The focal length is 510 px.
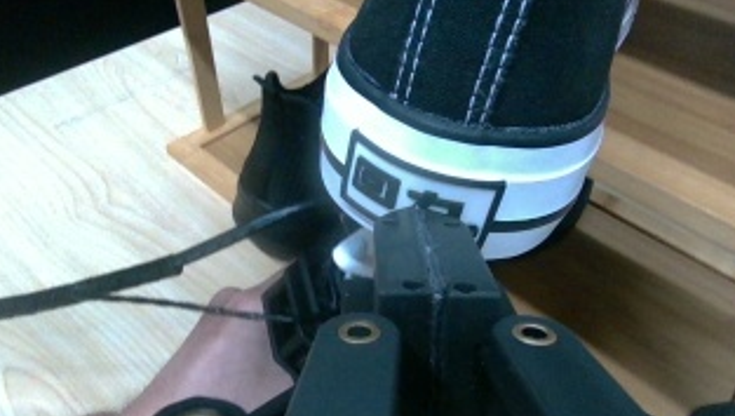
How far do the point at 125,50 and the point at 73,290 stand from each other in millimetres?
409

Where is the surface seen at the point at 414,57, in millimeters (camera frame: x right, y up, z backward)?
(11, 36, -126)

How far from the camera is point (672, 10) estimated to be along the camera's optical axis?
10.95 inches

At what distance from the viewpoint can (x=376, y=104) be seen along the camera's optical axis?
13.1 centimetres

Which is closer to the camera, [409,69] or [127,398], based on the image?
[409,69]

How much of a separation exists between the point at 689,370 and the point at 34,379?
0.410 m

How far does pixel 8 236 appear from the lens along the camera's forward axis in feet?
1.226

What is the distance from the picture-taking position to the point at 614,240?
402mm

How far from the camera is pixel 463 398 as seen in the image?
3.17 inches

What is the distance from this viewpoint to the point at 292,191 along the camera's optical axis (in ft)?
1.076

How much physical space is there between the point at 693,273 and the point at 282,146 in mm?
319

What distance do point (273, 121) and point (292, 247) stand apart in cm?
9.3

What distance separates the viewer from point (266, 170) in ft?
1.071

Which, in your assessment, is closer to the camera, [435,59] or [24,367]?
[435,59]

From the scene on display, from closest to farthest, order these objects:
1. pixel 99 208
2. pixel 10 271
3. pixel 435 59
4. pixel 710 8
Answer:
pixel 435 59, pixel 710 8, pixel 10 271, pixel 99 208

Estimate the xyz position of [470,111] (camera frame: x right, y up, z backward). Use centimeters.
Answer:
(2.5, 2.3, -12.5)

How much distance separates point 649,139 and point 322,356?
0.172 m

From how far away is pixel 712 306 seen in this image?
0.362 meters

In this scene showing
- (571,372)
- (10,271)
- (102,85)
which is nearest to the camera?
(571,372)

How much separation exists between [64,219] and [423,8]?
1.199 ft

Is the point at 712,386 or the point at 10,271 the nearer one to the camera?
the point at 712,386

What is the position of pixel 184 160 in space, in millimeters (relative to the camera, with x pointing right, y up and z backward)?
(-155, 40, -434)

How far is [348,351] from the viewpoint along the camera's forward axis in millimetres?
69
